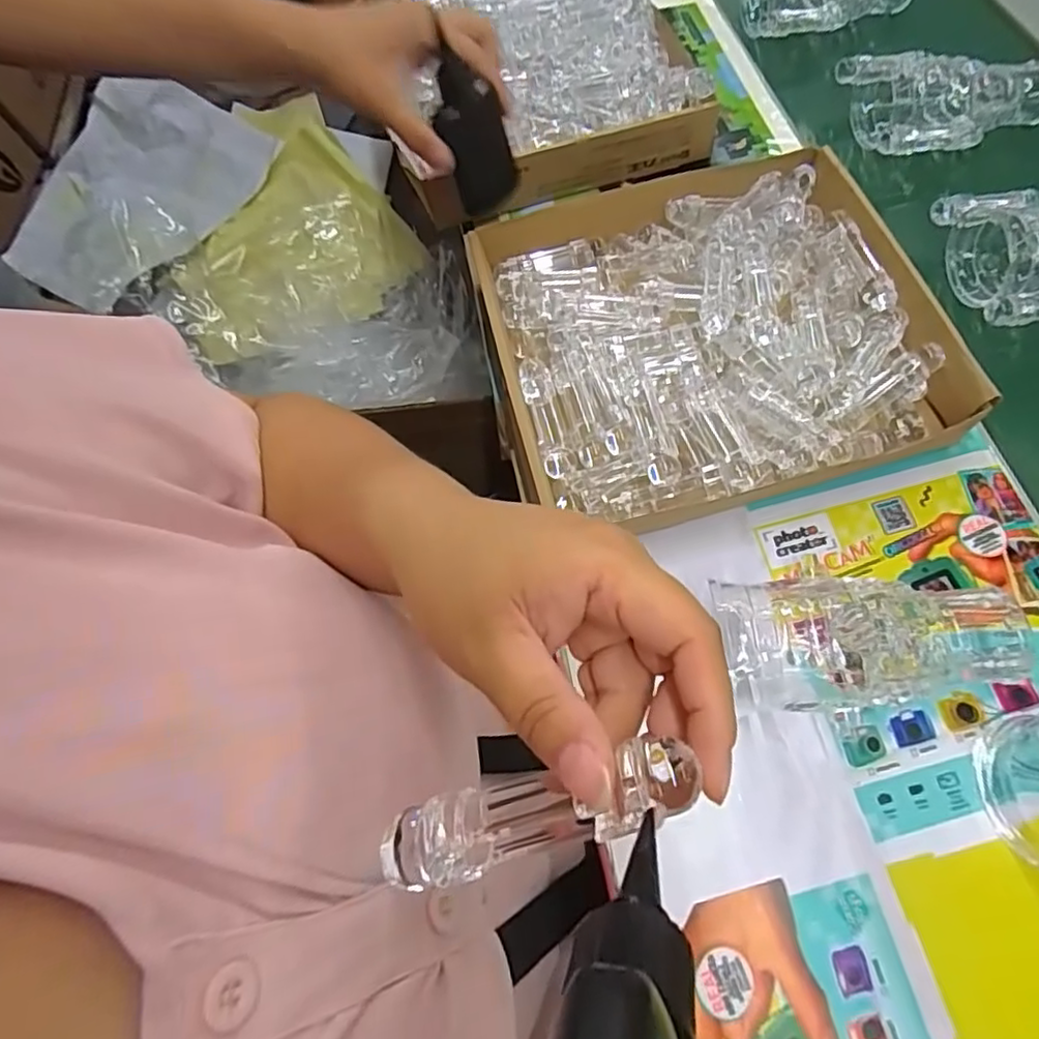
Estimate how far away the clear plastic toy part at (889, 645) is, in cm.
37.4
